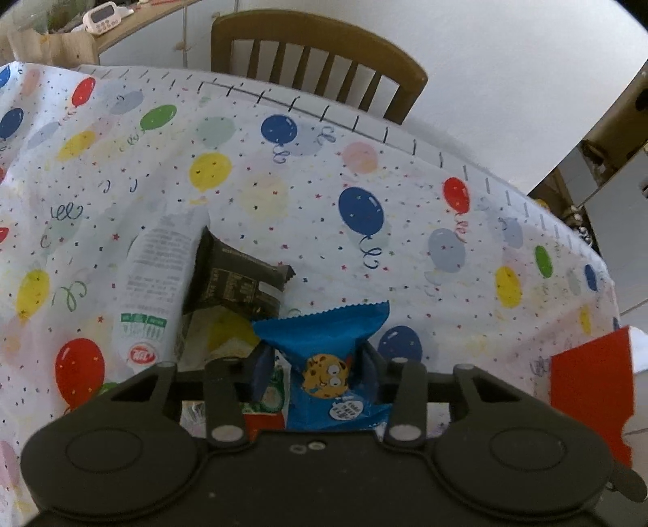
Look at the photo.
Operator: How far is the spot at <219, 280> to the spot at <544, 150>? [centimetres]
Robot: 121.8 cm
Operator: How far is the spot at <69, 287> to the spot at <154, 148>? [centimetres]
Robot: 15.5 cm
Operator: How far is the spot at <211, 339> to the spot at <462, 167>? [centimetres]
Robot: 35.0 cm
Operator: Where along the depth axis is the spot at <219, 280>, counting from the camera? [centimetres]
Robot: 16.8 cm
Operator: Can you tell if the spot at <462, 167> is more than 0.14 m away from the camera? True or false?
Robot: True
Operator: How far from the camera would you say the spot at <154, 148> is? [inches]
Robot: 9.6 in
